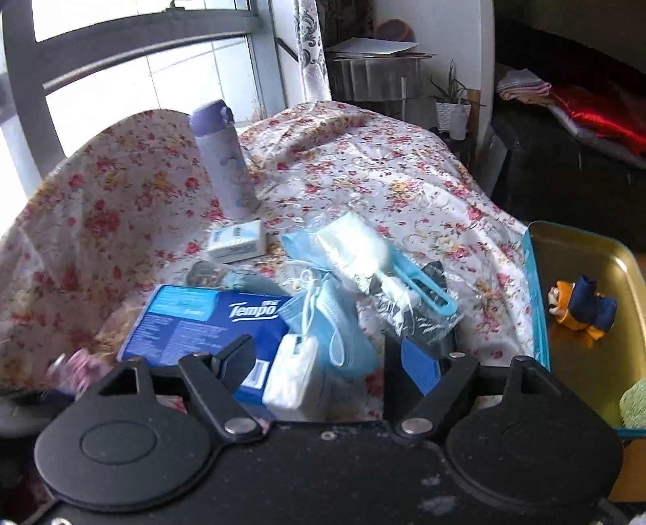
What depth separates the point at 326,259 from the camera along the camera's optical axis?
25.8 centimetres

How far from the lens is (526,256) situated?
317mm

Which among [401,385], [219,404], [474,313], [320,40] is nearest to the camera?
[219,404]

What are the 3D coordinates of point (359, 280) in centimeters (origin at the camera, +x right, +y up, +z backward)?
(2.3, -1.1, -22.8)

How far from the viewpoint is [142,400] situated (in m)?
0.061

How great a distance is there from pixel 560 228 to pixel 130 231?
0.605 meters

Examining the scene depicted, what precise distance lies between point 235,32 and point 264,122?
26.36 inches

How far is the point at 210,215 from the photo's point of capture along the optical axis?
452 millimetres

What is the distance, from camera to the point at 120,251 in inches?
13.20

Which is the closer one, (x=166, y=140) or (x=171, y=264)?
(x=171, y=264)

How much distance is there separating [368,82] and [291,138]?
0.391 meters

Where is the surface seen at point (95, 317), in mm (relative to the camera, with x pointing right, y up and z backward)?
(-292, -64, -289)

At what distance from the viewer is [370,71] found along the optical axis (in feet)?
2.418

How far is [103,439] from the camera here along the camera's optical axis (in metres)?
0.044

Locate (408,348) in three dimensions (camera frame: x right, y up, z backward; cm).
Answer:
(3.5, -3.7, -12.8)

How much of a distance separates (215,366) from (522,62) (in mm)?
2195

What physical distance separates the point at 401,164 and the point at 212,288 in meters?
0.391

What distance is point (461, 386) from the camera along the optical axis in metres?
0.076

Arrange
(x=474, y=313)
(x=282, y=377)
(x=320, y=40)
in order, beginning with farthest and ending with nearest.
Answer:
(x=320, y=40) > (x=474, y=313) > (x=282, y=377)

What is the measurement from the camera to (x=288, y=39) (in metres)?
1.014

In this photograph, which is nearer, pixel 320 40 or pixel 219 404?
pixel 219 404

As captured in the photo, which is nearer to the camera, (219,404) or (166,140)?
(219,404)

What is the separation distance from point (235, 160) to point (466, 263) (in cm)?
33.3
